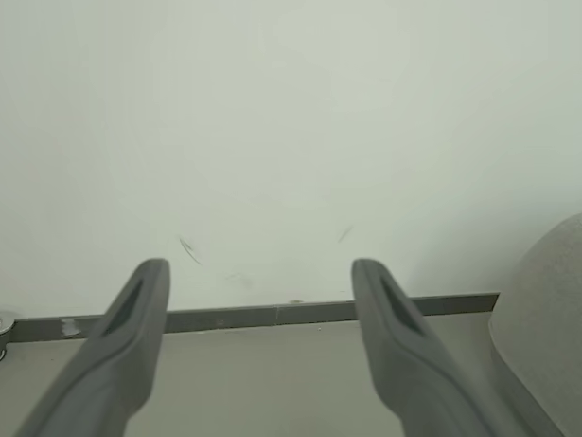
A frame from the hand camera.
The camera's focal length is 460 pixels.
Who's farther from the camera here, point [385, 209] or point [46, 151]? Answer in a sentence.
=> It's point [385, 209].
For the log: distance between point [385, 209] and point [292, 124] (millimeters)? Tell me briefly.
=> Just about 239 mm.
For this image, determine the depth of point [135, 128]. (Unit: millimeters) Tell me briefly.
=> 682 mm from the camera.
Depth reading at point [260, 146] (millimeters)? Answer in a sentence.
=> It's roughly 733 mm from the lens.
